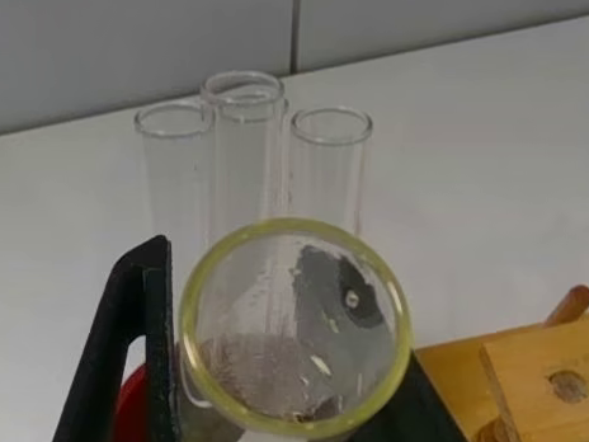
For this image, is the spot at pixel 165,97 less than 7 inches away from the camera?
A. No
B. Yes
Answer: A. No
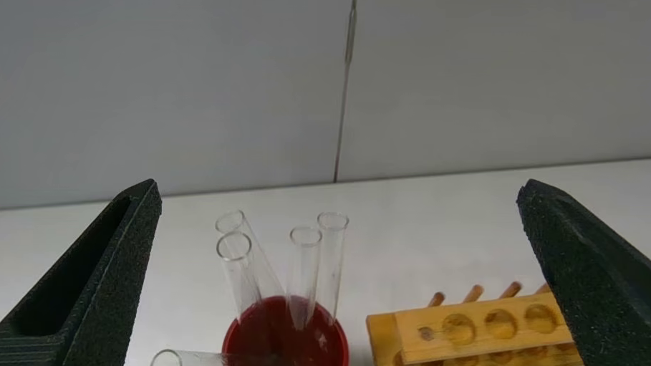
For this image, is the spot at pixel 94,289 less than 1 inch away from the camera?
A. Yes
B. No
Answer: B. No
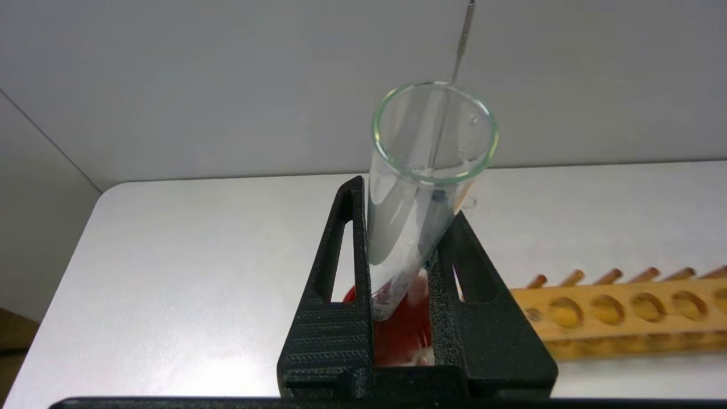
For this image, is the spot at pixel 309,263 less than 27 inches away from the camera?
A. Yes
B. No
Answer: A. Yes
